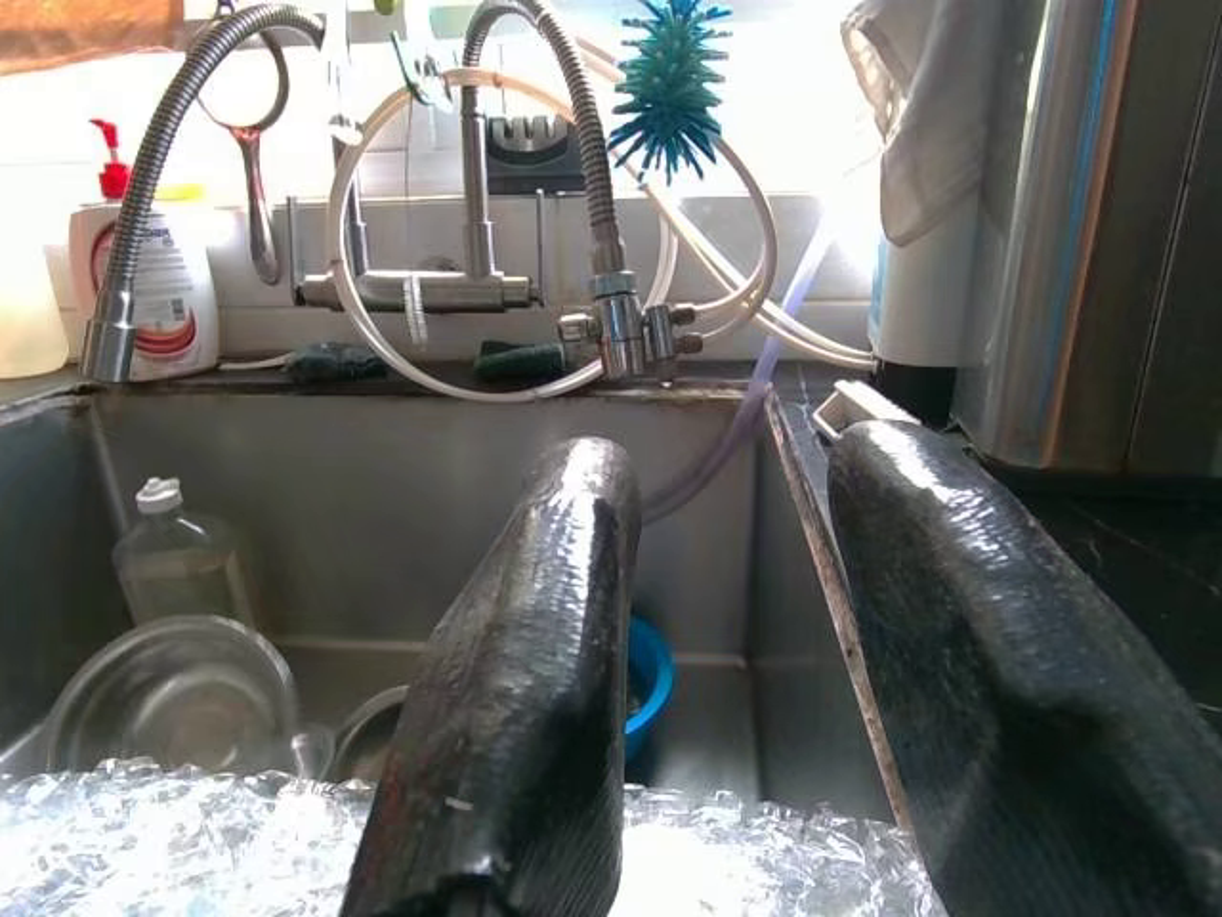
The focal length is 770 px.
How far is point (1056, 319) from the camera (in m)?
0.311
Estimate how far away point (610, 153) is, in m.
0.377
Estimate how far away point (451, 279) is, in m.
0.536
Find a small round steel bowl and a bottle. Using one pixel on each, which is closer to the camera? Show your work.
Small round steel bowl: at (193, 688), depth ≈ 48.0 cm
Bottle: at (176, 562), depth ≈ 54.4 cm
Compare the depths: 48.0 < 54.4
Closer to the camera: small round steel bowl
